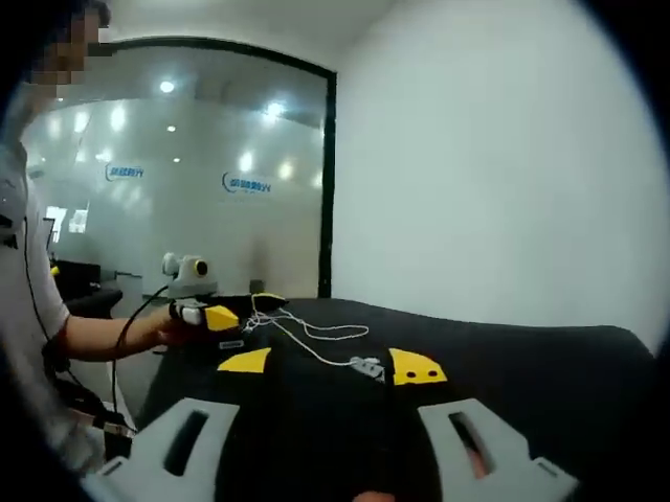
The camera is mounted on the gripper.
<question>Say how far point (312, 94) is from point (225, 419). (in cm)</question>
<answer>Measured in 3D, the distance from point (312, 94) to point (225, 419) is 160.2 centimetres.</answer>
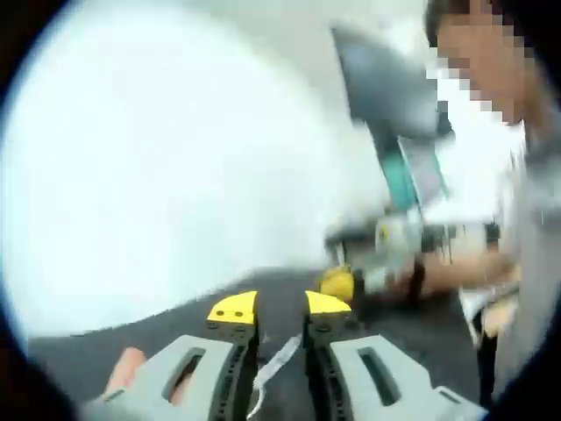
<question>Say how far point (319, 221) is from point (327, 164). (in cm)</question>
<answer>Measured in 3D, the distance from point (319, 221) to point (327, 164) is 58.4 centimetres.</answer>
